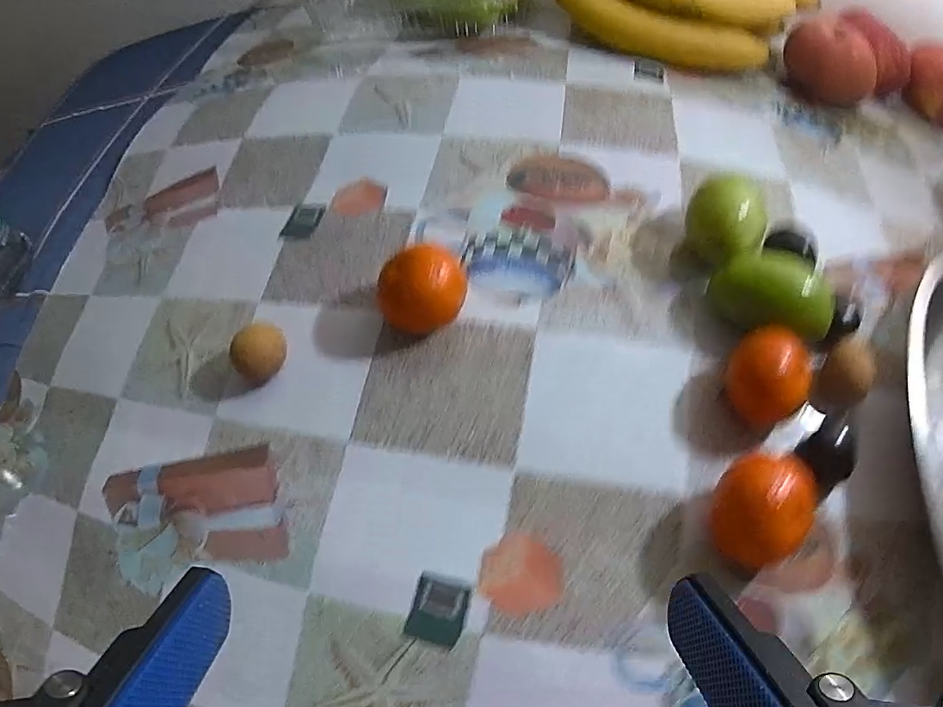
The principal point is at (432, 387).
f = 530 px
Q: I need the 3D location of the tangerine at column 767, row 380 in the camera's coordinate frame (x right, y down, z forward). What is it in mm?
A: (121, -14, 171)
